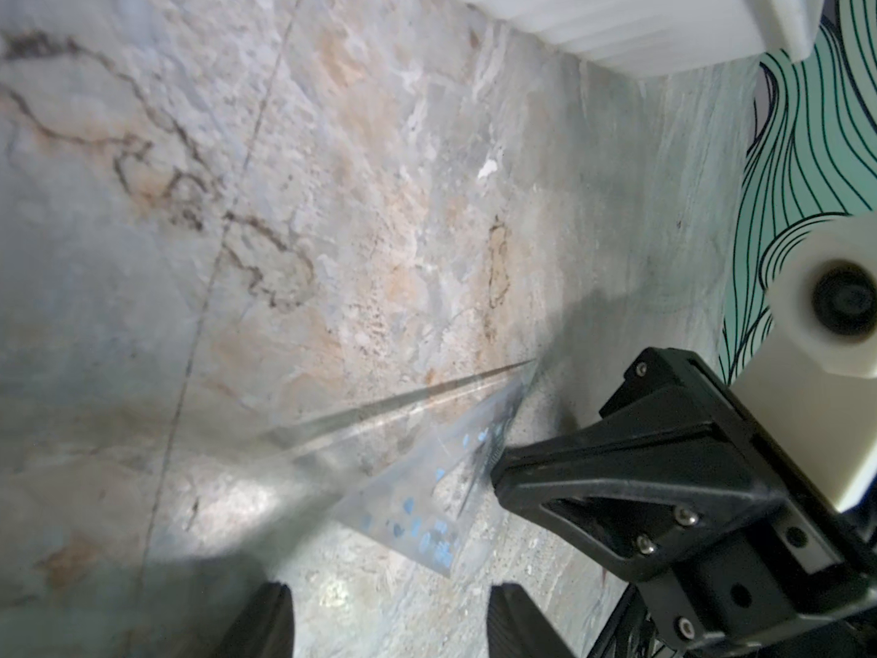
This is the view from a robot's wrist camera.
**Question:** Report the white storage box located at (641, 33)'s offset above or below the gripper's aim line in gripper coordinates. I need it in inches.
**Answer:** You'd move 4.6 in up.

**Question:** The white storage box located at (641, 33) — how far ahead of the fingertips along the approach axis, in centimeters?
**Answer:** Something like 8.9 cm.

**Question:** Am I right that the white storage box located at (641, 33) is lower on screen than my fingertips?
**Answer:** No.

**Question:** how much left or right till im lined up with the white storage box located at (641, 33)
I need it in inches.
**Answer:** About 2.9 in right, I think.

